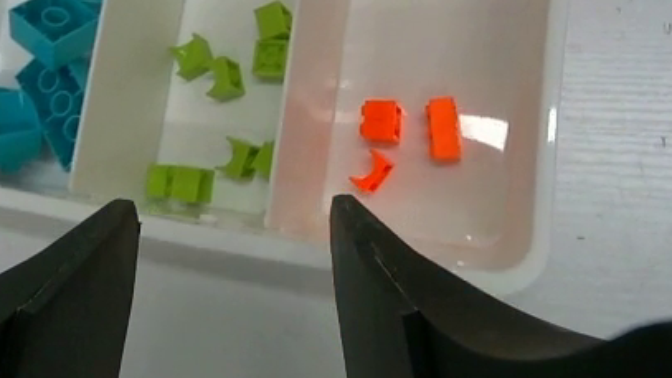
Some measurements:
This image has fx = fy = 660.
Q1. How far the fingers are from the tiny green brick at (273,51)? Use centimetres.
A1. 15.4

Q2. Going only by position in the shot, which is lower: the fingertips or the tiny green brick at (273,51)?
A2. the fingertips

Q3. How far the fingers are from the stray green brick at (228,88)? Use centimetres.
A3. 15.4

